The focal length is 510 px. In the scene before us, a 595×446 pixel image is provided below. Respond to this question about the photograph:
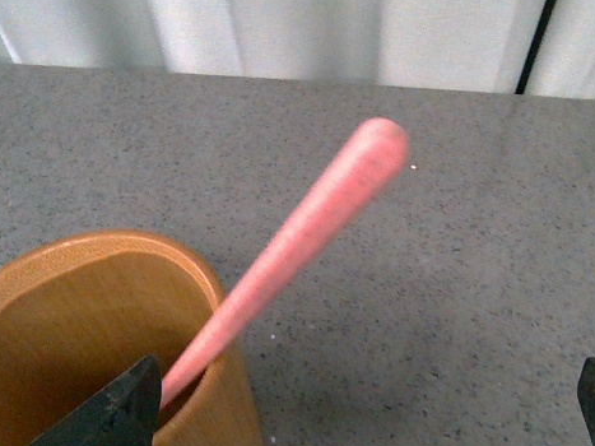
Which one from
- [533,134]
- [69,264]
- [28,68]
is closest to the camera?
[69,264]

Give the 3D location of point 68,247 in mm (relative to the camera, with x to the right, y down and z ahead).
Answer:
(-71, 8, 160)

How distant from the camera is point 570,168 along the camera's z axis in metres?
0.369

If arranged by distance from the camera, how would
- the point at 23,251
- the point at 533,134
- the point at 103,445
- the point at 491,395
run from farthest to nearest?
the point at 533,134
the point at 23,251
the point at 491,395
the point at 103,445

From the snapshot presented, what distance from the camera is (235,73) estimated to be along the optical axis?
0.460 metres

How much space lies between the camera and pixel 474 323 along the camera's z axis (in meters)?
0.283

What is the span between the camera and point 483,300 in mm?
294

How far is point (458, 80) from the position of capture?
43.4cm

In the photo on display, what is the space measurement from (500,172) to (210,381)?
0.306m

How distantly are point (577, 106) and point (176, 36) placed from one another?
345 mm

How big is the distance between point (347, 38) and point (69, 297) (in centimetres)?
35.9

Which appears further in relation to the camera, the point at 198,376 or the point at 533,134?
the point at 533,134

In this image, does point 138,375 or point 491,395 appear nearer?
point 138,375

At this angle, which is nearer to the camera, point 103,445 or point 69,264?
point 103,445

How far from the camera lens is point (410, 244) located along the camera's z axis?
0.325 m

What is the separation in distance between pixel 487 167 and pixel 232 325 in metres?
0.308

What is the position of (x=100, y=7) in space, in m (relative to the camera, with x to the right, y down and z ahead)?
(-0.171, -0.187, 0.457)

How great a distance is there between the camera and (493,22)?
389mm

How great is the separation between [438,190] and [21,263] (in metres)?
0.275

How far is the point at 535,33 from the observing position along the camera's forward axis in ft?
1.379

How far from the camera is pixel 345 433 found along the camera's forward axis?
0.800 feet

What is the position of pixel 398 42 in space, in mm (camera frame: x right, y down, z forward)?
(83, -148, 423)

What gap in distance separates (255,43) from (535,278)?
0.290 metres
